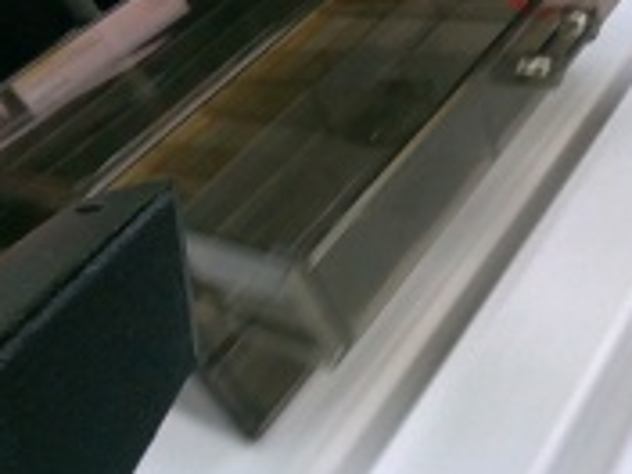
What distance separates the point at (583, 202) from the camera, in centimeters? 29.3 cm
What distance separates the point at (626, 285) from the camera, in centimeters? 25.2 cm
What distance separates the point at (583, 70) from the camera, in centimeters? 36.7 cm
What distance separates the point at (195, 84) from the camera, in centimeters? 36.6 cm
